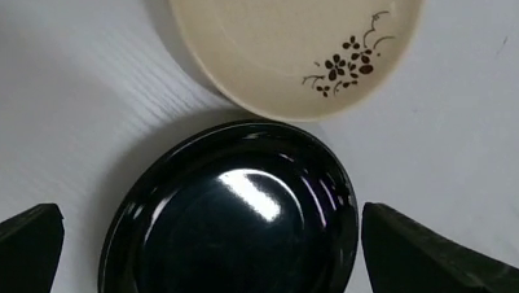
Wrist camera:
How much more must the gripper move forward for its fingers to be level with the black plate near x=228, y=258? [metres] 0.047 metres.
How much do the fingers need to go left or right to get in line with the black plate near x=228, y=258? [metres] Right by 0.006 metres.
